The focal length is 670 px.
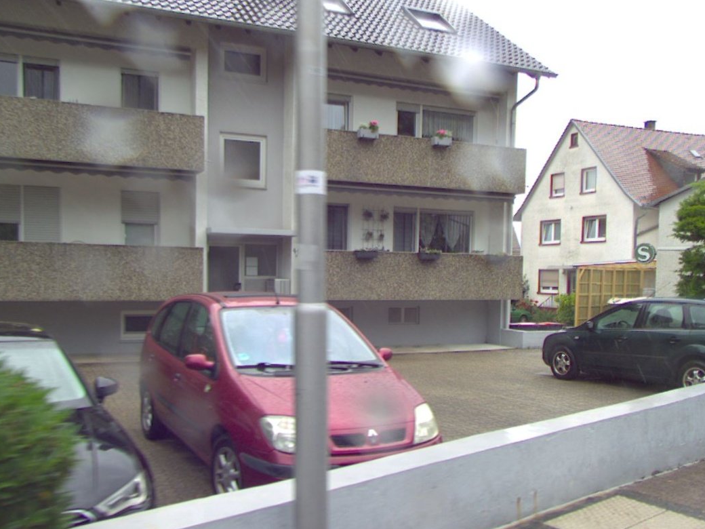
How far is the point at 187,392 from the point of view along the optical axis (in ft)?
18.8

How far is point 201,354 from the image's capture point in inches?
209

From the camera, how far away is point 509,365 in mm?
14065

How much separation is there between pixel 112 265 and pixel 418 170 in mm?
7739

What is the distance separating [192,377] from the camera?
223 inches

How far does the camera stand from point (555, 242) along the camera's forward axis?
40.9m

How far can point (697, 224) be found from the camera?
12268 mm

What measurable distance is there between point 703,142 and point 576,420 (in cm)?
3824

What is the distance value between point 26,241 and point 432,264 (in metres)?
9.54

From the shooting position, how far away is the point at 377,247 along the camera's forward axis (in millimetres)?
16342

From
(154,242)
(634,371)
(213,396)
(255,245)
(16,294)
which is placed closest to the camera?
(213,396)

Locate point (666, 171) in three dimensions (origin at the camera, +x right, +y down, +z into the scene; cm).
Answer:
(1652, -467, 3761)

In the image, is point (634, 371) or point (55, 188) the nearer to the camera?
point (634, 371)

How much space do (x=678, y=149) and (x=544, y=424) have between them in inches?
1404

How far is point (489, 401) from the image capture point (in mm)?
9845

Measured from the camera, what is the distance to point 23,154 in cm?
1301

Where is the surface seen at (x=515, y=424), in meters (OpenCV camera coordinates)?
(1.98, 1.87, 8.27)

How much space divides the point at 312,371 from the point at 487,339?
50.2 feet

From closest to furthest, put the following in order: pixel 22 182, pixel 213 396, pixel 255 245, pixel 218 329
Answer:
pixel 213 396
pixel 218 329
pixel 22 182
pixel 255 245

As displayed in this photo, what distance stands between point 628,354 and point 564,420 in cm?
410

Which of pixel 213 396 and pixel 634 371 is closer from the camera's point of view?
pixel 213 396

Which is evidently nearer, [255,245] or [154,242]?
[154,242]

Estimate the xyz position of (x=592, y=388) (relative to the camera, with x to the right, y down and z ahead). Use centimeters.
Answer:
(383, 193, 1104)
